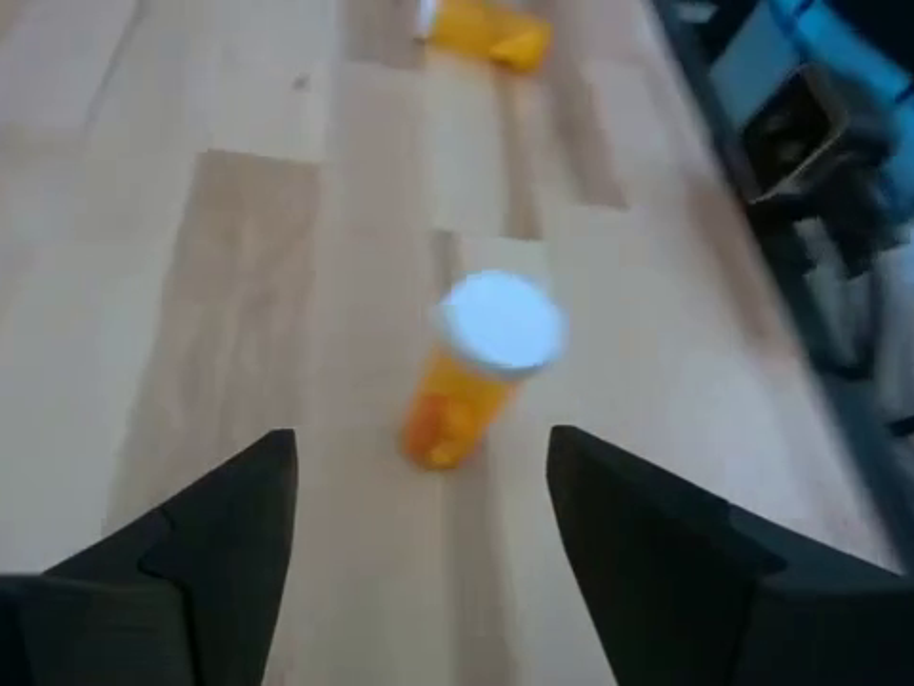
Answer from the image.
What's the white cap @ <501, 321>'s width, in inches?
1.0
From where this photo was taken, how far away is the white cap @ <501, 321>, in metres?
0.135
